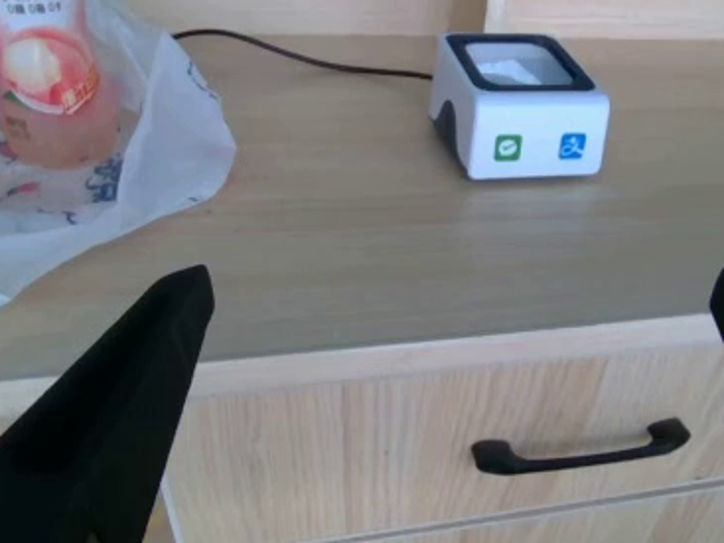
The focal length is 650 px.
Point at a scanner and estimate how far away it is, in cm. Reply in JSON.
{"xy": [517, 105], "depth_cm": 39.7}
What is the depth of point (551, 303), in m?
0.322
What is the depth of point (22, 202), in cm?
36.5
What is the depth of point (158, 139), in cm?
36.9
